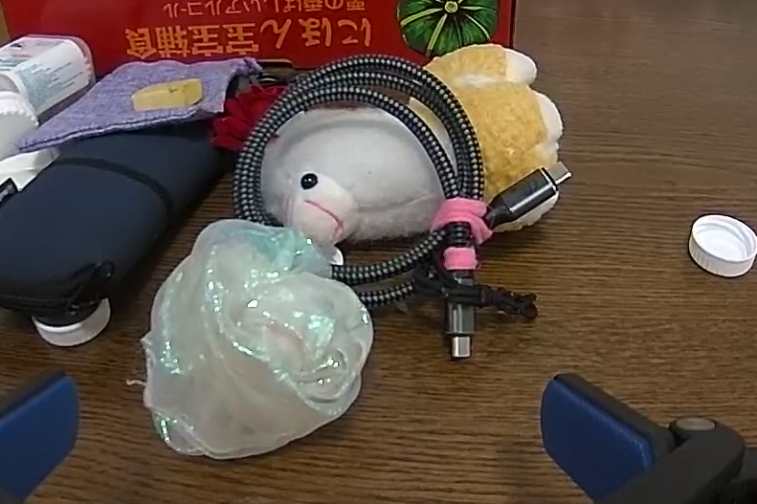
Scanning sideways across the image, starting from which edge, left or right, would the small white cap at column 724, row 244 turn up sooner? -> right
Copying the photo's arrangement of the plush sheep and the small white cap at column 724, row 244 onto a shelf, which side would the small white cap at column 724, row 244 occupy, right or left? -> right
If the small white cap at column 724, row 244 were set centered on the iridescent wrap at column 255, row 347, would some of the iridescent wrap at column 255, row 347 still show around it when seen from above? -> yes
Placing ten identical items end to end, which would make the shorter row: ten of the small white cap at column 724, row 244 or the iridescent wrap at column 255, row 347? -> the small white cap
